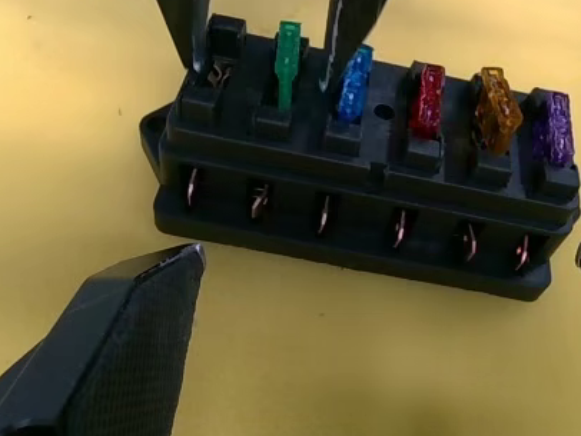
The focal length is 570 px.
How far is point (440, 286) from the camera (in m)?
0.13
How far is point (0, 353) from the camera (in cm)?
10.9
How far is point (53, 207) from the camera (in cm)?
13.0
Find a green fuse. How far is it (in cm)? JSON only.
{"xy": [289, 63], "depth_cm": 11.9}
